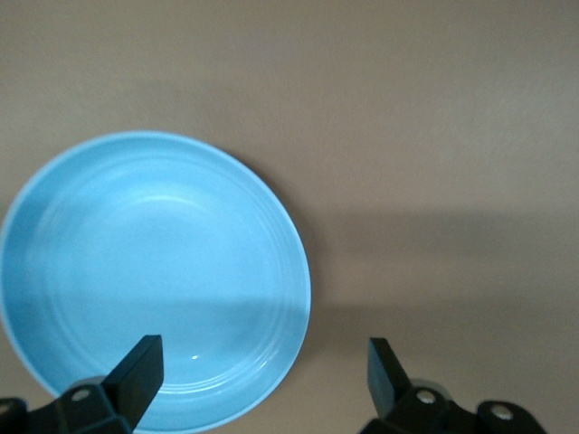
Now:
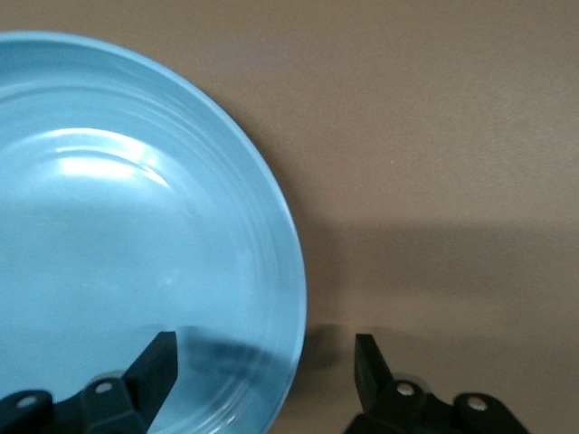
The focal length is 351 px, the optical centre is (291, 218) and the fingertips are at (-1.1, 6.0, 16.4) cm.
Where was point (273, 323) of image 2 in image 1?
[290, 285]
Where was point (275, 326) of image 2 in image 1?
[292, 287]
